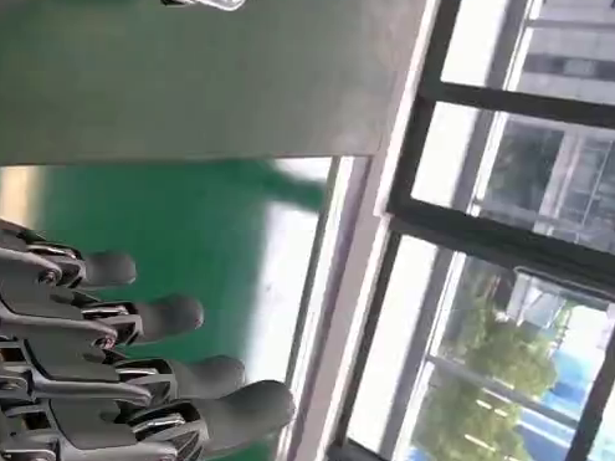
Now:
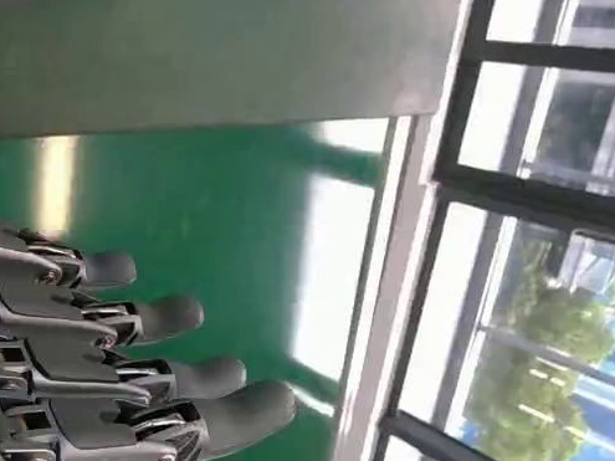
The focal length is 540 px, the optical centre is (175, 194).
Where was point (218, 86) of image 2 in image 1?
[173, 116]
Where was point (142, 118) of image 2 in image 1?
[97, 144]
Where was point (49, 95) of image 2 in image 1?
[4, 118]
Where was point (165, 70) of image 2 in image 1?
[122, 99]
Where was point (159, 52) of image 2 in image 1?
[117, 82]
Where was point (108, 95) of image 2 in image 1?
[64, 120]
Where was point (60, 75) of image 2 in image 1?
[16, 99]
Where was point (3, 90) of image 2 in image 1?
out of view
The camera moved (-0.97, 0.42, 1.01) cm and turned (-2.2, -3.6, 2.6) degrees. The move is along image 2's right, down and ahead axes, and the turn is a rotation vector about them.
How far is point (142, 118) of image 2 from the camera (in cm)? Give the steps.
Same point in image 1: (97, 144)
Lens distortion: small
Without the rotation = (97, 144) rotated by (2.2, 3.6, -2.6) degrees = (128, 126)
Disparity in x = 128 − 142 = -14 px
Pixels from centre = 128 − 175 = -47 px
Depth = (focal length × move right − pixels from centre × move ahead) / disparity = (540 × (-0.97) − (-47) × 1.01) / (-14) = (-523.8 − (-47.47)) / (-14) = -476.33 / (-14) = 34.0 cm
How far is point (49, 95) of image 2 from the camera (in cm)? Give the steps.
Same point in image 1: (4, 118)
Lens distortion: small
Without the rotation = (4, 118) rotated by (2.2, 3.6, -2.6) degrees = (36, 105)
Disparity in x = 36 − 49 = -13 px
Pixels from centre = 36 − 175 = -139 px
Depth = (focal length × move right − pixels from centre × move ahead) / disparity = (540 × (-0.97) − (-139) × 1.01) / (-13) = (-523.8 − (-140.39)) / (-13) = -383.41 / (-13) = 29.5 cm
